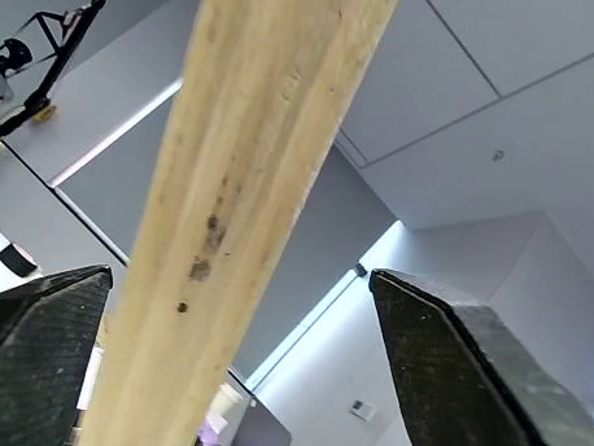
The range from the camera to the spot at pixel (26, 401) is 0.060 m.
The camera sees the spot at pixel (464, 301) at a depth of 0.076 m.
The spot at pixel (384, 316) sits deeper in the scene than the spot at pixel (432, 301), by 0.021 m.
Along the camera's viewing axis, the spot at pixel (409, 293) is 0.085 m out.
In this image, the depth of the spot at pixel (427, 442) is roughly 0.074 m.
